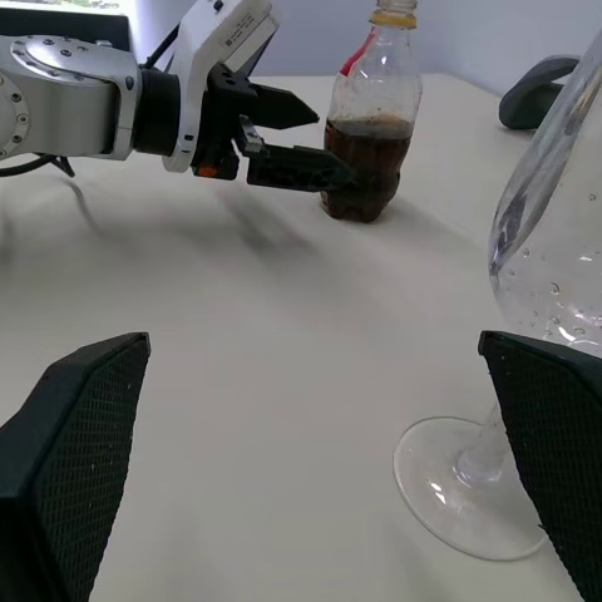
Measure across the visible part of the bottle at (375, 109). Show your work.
Actual span ≈ 6.1 cm
Edge pixels: (332, 100), (415, 117)
Apparent span = √((415 - 332)² + (117 - 100)²) = 85 px
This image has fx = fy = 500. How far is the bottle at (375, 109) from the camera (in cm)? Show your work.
Depth = focal length × actual span / apparent span = 500 × 6.1 / 85 = 35.9 cm
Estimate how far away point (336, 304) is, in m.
0.314
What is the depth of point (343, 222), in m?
0.395
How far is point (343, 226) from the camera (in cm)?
39.0
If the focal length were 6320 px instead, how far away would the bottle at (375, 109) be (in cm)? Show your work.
Depth = focal length × actual span / apparent span = 6320 × 6.1 / 85 = 453.6 cm
